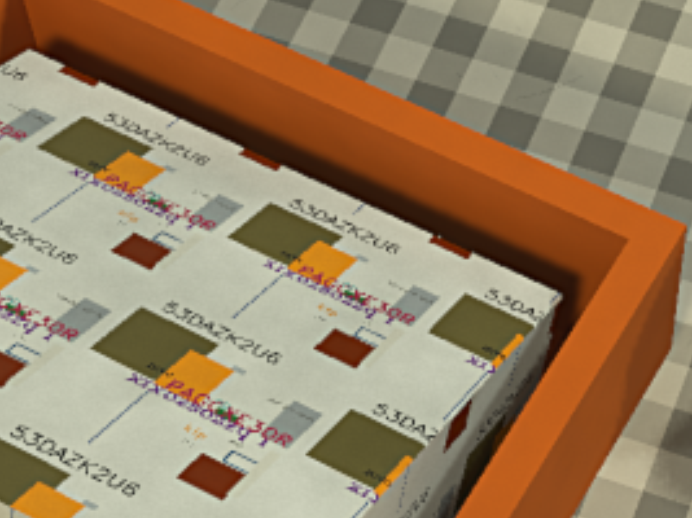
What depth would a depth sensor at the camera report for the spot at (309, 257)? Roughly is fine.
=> 66 cm.
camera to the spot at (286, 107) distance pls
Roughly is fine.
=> 71 cm.
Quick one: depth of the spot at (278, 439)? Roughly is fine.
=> 59 cm.
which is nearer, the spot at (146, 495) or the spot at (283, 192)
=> The spot at (146, 495).
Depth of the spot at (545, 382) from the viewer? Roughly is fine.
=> 63 cm.
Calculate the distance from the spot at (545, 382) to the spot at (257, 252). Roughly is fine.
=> 10 cm.
